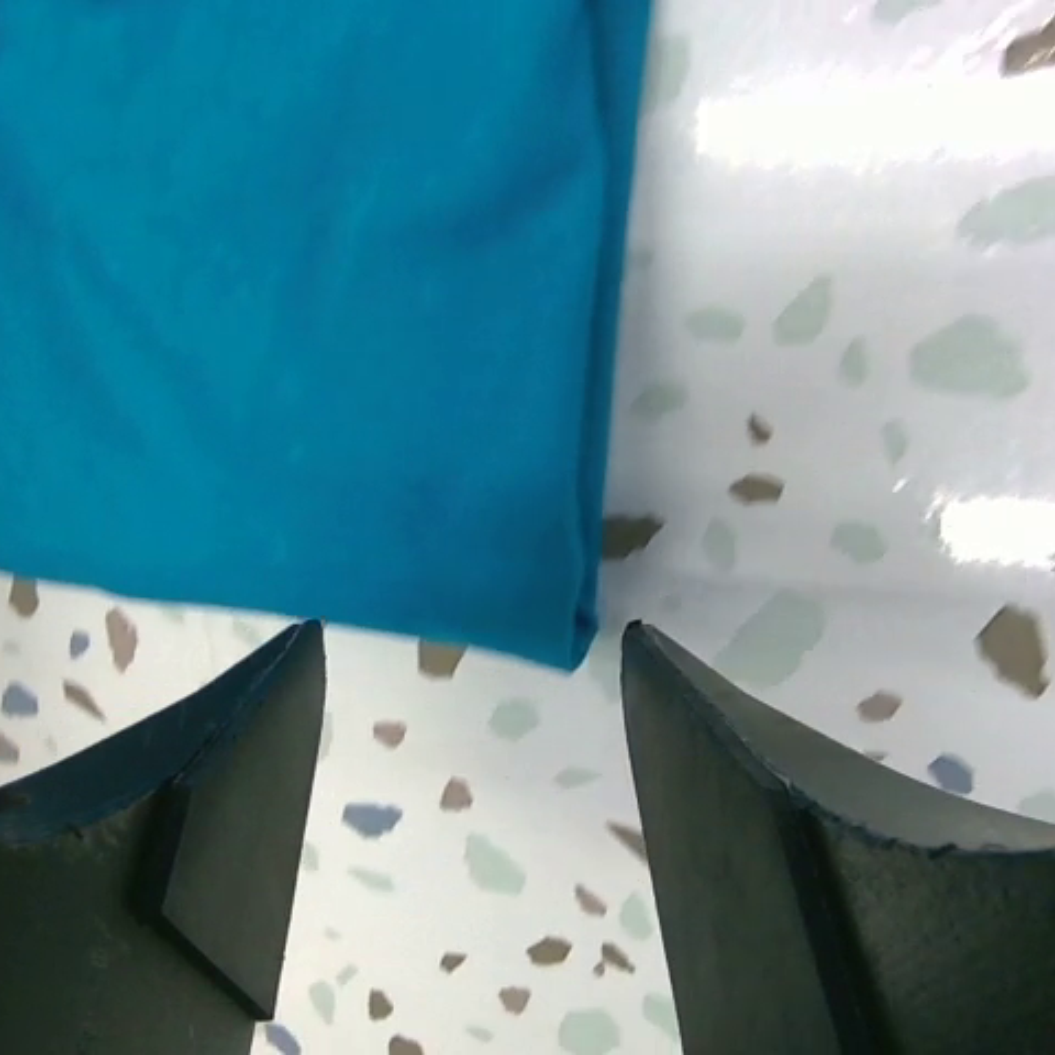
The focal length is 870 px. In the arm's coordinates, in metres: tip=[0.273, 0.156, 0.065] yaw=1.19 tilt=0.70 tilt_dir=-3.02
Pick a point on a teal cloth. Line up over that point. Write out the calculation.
Teal cloth: pixel (238, 284)
Going straight down, the gripper lands at: (537, 583)
Error right in the picture ≈ -0.072 m
Error up in the picture ≈ 0.061 m
Picture right, in the arm's axes = (cos(yaw), sin(yaw)) = (cos(1.19), sin(1.19)) = (0.372, 0.928)
Picture up, in the arm's axes = (-sin(yaw), cos(yaw)) = (-0.928, 0.372)
Move = error right * picture right + error up * picture up = -0.072 * (0.372, 0.928) + 0.061 * (-0.928, 0.372) = (-0.083, -0.044) m
Target = tip + move = (0.273, 0.156) + (-0.083, -0.044) = (0.190, 0.112) m
Length of the move = sqrt((-0.083)^2 + (-0.044)^2) = 0.094 m
Lined up to begin with (within 0.02 m)? 0.094 >= 0.02, so no
